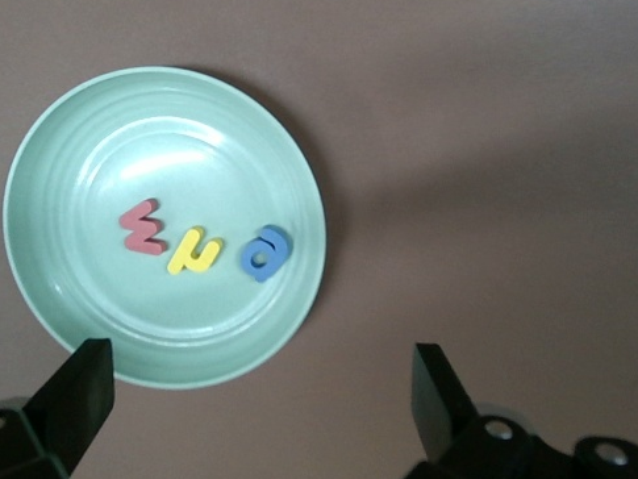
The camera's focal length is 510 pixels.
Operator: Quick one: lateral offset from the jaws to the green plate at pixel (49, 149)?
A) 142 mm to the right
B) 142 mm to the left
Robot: B
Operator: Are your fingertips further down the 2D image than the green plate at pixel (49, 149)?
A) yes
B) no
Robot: A
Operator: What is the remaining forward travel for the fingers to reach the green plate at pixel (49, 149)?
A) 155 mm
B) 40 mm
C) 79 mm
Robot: A
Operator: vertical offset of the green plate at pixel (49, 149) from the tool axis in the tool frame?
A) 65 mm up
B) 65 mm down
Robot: A
